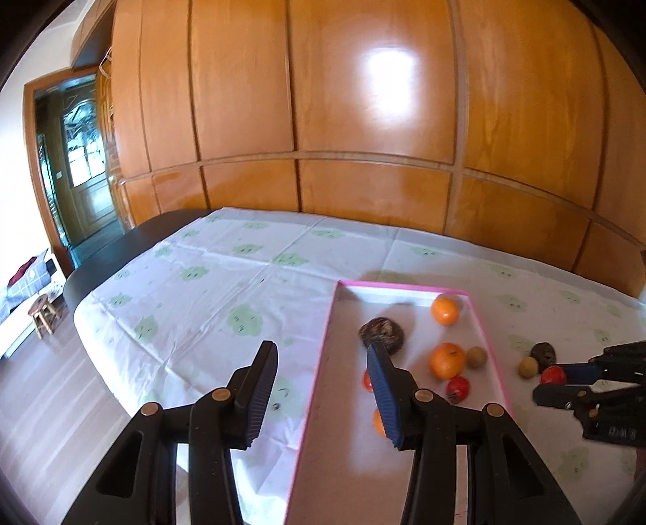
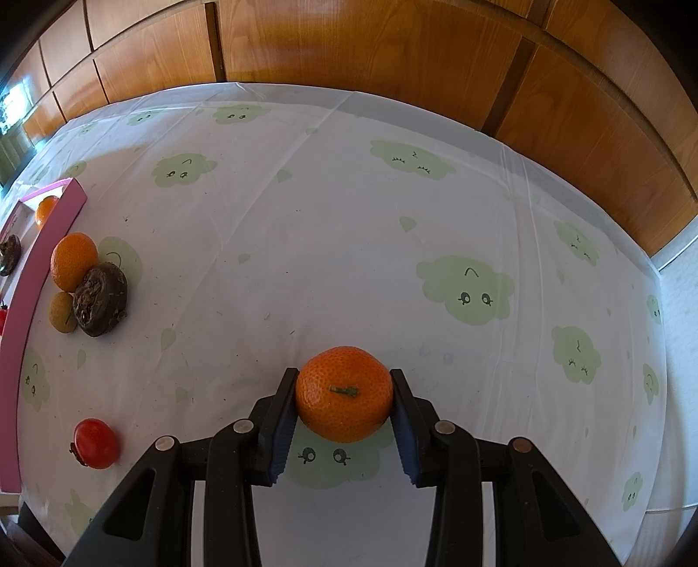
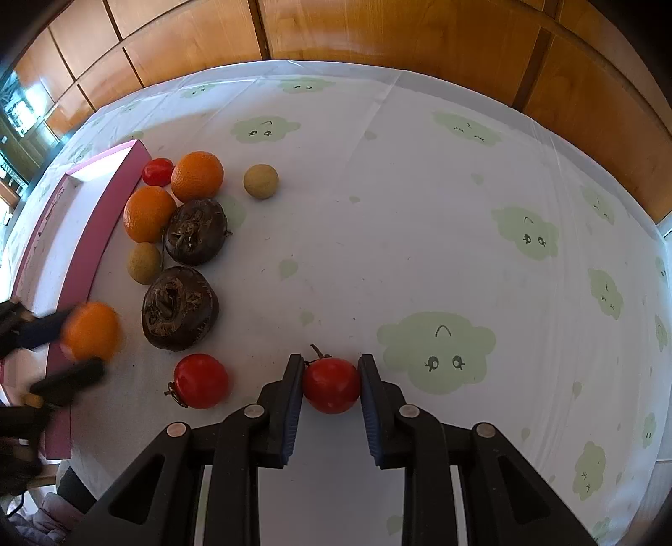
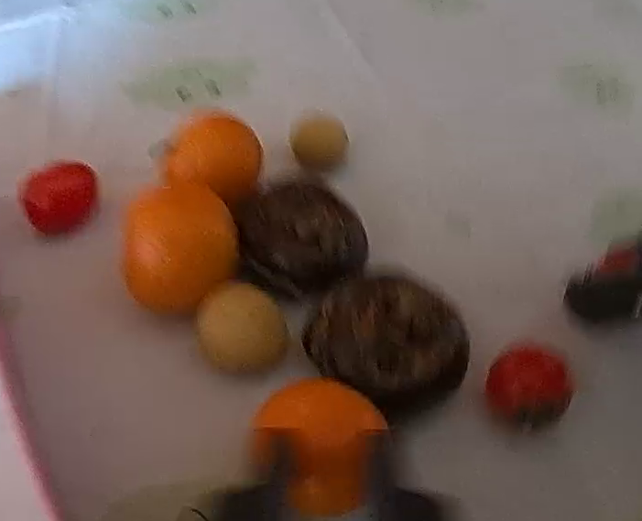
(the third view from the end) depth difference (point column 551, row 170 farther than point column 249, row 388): 11.7 centimeters.
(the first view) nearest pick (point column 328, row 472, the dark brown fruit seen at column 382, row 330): Point column 328, row 472.
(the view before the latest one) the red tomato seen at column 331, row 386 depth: 10.0 centimeters.
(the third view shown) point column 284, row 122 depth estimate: 19.3 centimeters.
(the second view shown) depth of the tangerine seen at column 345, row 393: 9.3 centimeters.
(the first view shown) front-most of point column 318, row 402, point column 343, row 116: Point column 318, row 402.
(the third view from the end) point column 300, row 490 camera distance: 10.0 centimeters.
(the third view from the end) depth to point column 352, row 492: 10.1 centimeters.
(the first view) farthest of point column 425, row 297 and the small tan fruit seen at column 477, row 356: Point column 425, row 297.
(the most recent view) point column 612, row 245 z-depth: 22.1 centimeters.
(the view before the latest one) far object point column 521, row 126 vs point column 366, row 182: Point column 521, row 126.
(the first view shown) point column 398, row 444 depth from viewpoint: 6.2 centimeters.
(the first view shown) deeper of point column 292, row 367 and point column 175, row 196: Point column 175, row 196.
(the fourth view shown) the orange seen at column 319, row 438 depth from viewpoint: 12.3 centimeters.
